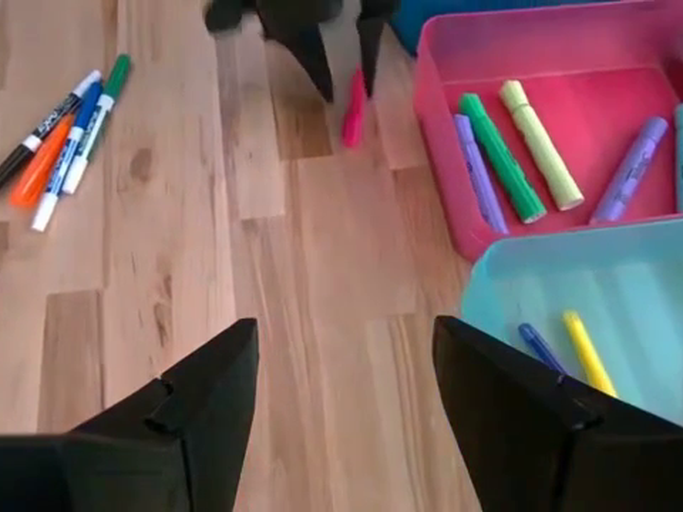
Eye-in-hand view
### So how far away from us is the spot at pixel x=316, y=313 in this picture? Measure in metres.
0.324 m

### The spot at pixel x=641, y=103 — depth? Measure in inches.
16.6 in

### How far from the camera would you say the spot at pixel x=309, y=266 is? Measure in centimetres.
33.7 cm

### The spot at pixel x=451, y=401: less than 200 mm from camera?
yes

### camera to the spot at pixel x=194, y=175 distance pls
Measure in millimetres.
356 mm

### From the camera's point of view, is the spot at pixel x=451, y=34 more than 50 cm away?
no

